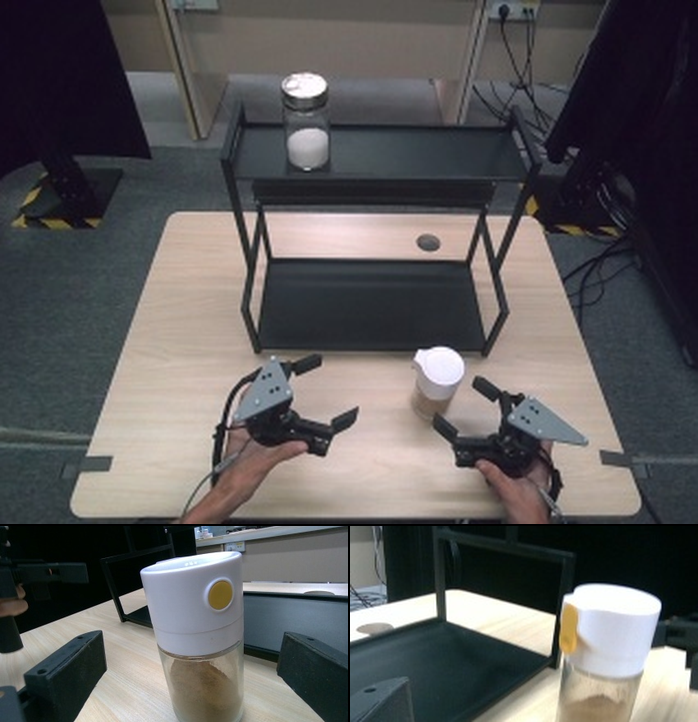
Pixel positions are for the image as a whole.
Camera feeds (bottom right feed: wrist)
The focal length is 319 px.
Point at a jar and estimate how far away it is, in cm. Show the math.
Pixel: (600, 678)
Opposite edges: (563, 662), (639, 681)
Size in pixels = sqrt((639 - 563)**2 + (681 - 662)**2) = 78 px
Actual size ~ 5.3 cm
Depth = focal length * actual size / size in pixels = 319 * 5.3 / 78 = 21.7 cm
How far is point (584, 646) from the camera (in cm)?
19.8
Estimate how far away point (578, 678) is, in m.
0.215
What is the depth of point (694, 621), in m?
0.271
